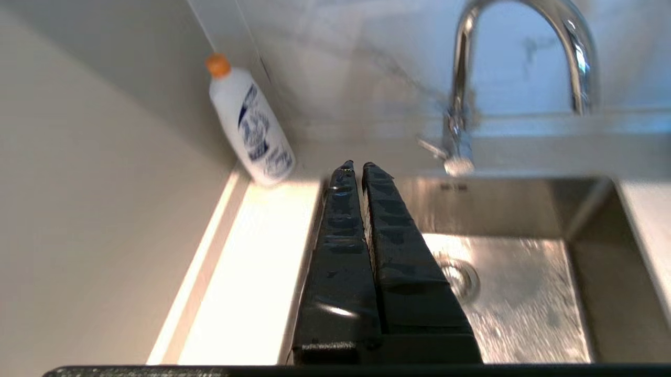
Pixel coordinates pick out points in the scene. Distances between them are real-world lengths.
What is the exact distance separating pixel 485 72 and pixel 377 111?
0.20 meters

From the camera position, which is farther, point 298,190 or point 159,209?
point 298,190

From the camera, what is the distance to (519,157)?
602mm

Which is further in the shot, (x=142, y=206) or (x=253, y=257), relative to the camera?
(x=253, y=257)

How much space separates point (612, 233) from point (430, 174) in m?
0.30

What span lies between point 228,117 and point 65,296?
0.31 metres

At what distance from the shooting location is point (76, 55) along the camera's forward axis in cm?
36.8

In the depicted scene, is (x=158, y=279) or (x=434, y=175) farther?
(x=434, y=175)

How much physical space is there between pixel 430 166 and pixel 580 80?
31.0 cm

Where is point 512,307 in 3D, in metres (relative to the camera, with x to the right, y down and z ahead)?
(0.347, 0.225, 0.649)

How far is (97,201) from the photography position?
0.40 meters

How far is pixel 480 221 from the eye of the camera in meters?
0.70

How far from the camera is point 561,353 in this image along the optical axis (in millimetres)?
584

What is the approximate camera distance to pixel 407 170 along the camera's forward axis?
2.098 ft

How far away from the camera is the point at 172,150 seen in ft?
1.68

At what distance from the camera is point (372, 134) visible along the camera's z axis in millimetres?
689

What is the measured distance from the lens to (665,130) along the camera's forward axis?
0.56m

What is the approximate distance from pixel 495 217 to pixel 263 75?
0.54m

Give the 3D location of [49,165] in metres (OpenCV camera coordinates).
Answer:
(-0.295, -0.028, 0.344)

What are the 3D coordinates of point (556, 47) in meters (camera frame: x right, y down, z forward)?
(0.335, -0.218, 0.498)

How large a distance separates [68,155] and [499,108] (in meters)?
0.64
